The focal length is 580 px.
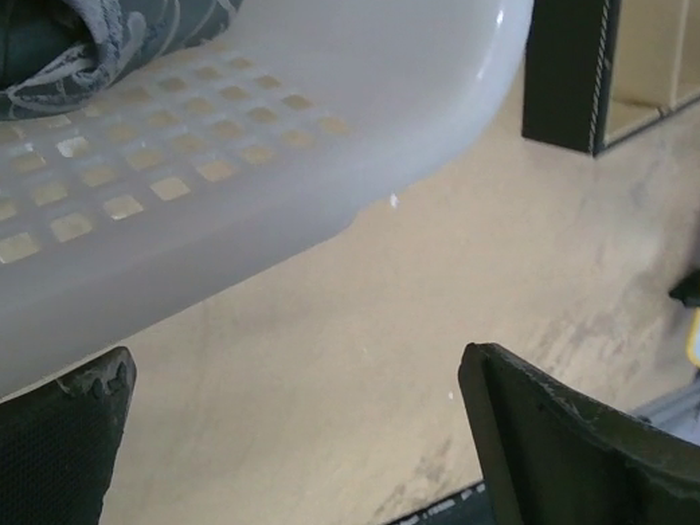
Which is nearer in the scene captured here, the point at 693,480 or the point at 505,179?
the point at 693,480

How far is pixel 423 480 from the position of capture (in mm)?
413

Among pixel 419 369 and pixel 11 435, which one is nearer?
pixel 11 435

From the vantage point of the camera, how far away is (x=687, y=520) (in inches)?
2.57

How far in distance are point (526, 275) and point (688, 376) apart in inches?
19.28

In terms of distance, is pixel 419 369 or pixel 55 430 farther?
pixel 419 369

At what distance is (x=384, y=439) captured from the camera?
0.362 meters

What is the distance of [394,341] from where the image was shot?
33.2 cm

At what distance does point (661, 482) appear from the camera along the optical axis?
7.0 cm

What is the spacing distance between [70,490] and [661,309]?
0.607 metres

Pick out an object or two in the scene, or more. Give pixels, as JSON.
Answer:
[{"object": "dark grey paisley tie", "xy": [97, 12]}]

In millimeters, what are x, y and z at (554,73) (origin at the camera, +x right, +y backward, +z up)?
(107, -302, 99)

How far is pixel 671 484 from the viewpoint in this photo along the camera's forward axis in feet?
0.224

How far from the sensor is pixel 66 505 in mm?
110

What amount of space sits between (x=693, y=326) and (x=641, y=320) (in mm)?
73

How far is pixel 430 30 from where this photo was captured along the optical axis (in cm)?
14.4

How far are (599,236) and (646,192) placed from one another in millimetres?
65

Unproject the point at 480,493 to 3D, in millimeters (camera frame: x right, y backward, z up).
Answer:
(106, -472, -188)
